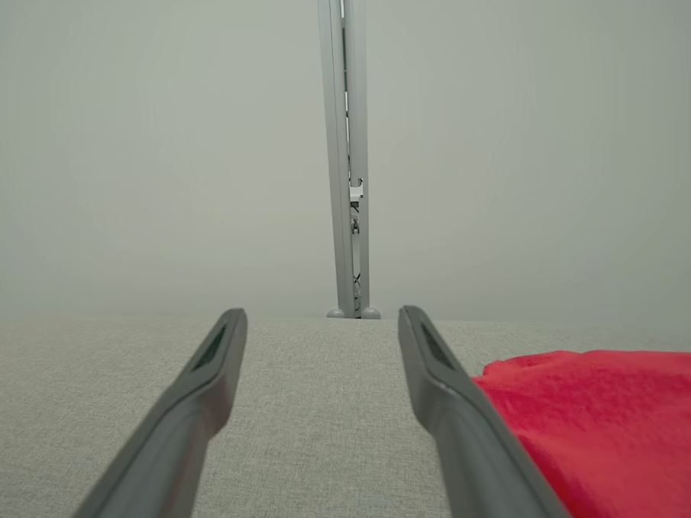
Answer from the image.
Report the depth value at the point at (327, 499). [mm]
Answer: 222mm
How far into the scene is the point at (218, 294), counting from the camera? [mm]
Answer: 774mm
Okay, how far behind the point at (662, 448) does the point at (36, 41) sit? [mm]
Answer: 445mm
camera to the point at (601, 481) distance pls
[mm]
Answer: 186mm
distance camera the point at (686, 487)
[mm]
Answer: 176mm
